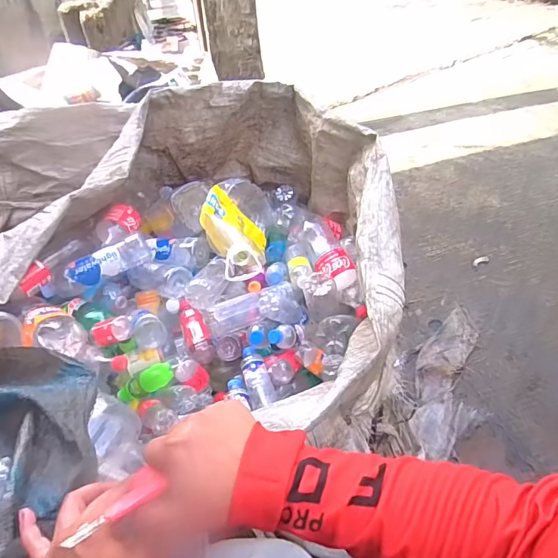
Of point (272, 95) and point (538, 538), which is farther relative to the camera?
point (272, 95)

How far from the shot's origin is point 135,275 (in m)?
1.252

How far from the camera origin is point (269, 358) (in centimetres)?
110.7

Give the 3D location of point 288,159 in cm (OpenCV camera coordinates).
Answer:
(3.2, -38.7, 144.2)

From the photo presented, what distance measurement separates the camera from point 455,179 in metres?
2.373

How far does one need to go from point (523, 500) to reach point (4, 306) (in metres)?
1.083

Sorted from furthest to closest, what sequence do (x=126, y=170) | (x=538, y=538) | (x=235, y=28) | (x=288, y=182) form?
1. (x=235, y=28)
2. (x=288, y=182)
3. (x=126, y=170)
4. (x=538, y=538)

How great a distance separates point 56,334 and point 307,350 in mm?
517

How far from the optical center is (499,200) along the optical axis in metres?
2.213

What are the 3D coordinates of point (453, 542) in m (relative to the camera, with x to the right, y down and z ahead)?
(0.118, 0.177, 0.316)

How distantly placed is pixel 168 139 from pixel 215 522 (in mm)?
1233

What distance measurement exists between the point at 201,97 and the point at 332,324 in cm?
77.6

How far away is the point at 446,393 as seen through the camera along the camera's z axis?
1.377 m

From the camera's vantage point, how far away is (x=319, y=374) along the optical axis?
101.4 centimetres

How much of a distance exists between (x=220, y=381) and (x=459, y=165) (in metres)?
2.023

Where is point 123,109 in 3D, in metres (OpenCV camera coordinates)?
(-0.499, -0.548, 1.443)

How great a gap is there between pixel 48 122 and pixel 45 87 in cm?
57.8

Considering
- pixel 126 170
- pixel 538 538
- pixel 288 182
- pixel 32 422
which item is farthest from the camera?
pixel 288 182

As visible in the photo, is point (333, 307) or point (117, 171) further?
point (117, 171)

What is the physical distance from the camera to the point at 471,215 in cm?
210.1

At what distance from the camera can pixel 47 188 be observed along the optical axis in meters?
1.573

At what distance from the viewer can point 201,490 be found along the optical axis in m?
0.335

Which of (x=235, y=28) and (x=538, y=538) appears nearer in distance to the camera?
(x=538, y=538)
